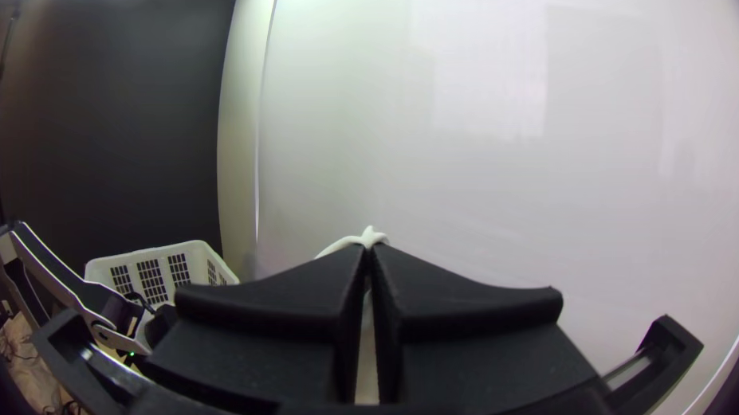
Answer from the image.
What's the camera depth reading for the spot at <323, 162> in cm? A rough figure will do. 82
Please compare the spot at <320, 25> and the spot at <569, 156> and say which is nearer to the camera. spot at <569, 156>
From where the camera is, is the spot at <409, 242> the more distant one compared to the spot at <274, 80>? Nope.
Report the point-to-point distance between the spot at <320, 25> and the spot at <409, 242>. Use cm. A rough figure will do. 74
What's the z-distance of the spot at <572, 63> from the camera in cm? A rough figure will do. 35
